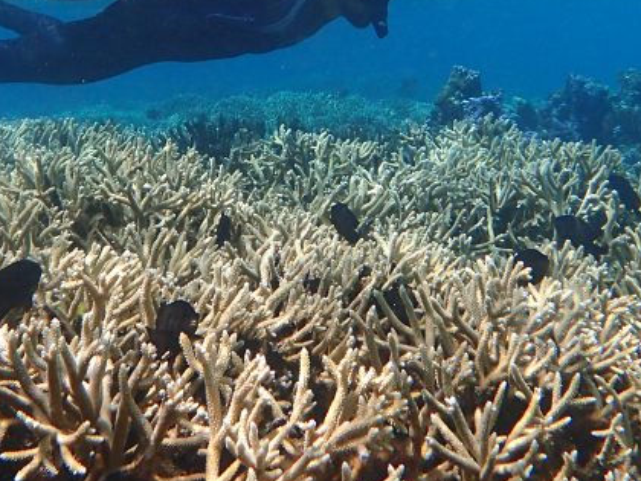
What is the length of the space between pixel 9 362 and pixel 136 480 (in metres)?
0.66

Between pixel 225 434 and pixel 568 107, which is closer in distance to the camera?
pixel 225 434

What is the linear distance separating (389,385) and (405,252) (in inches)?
70.3

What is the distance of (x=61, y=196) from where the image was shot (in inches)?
250

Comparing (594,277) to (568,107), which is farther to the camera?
(568,107)

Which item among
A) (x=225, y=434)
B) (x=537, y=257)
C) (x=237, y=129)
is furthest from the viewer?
(x=237, y=129)

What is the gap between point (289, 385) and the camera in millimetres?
3621

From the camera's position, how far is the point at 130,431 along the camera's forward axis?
9.45 ft

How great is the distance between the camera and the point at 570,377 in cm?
390

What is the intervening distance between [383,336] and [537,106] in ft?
55.5

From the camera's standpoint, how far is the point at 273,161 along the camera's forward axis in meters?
8.72

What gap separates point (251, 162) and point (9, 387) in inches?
237

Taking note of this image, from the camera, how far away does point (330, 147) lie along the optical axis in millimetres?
9275

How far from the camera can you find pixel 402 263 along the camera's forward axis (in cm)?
504

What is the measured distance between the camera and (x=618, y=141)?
1690cm

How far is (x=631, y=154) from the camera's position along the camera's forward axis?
13.5 meters

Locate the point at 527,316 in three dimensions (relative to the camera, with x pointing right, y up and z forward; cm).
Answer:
(120, -42, 437)

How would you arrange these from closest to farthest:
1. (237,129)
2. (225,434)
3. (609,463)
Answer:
(225,434)
(609,463)
(237,129)

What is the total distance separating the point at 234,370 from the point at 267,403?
0.33 m

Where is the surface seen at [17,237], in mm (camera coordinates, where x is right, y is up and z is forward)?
(-2230, 36, 5140)

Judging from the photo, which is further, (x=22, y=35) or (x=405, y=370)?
(x=22, y=35)

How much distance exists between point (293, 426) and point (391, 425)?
56 cm

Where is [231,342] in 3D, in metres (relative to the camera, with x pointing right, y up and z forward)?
(-0.44, -0.48, 3.52)
